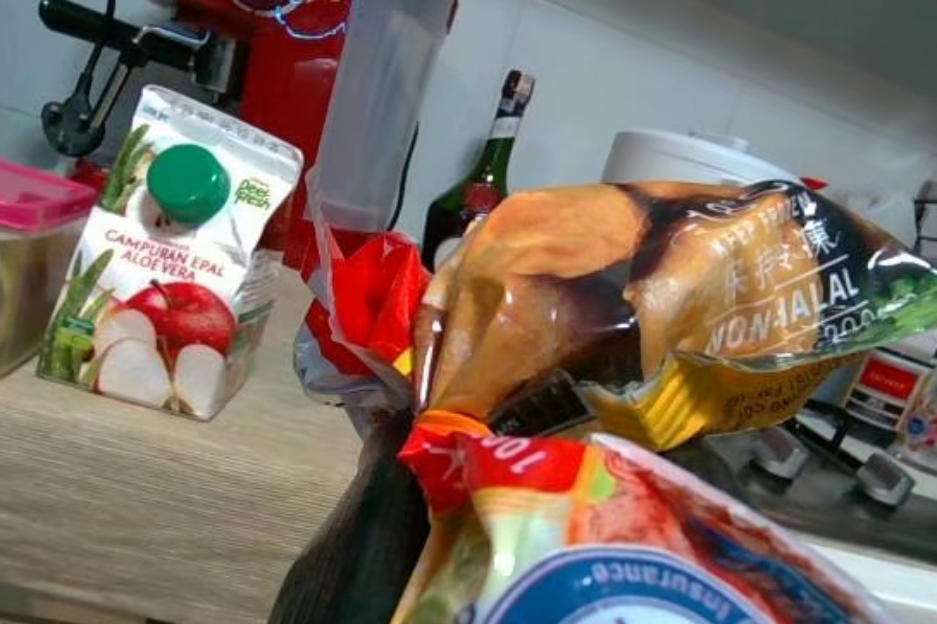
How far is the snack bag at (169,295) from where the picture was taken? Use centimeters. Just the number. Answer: 26
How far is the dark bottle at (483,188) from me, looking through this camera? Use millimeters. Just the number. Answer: 692
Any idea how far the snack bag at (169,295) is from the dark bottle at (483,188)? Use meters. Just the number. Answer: 0.47
